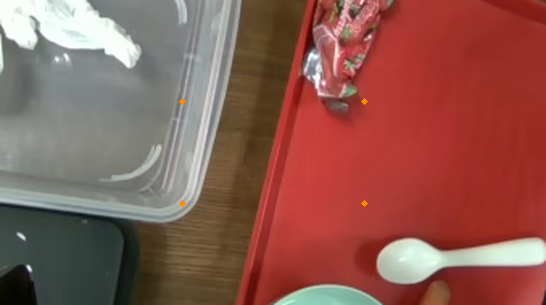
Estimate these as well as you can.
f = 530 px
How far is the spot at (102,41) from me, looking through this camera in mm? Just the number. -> 322
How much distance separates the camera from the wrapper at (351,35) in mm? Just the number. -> 394
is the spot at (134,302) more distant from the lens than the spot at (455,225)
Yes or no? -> No
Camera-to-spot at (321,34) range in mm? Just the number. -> 382
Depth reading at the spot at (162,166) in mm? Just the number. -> 361
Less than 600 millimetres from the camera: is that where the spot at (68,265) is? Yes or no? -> Yes
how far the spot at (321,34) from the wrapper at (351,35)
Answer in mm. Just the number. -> 27
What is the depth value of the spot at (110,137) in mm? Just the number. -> 354
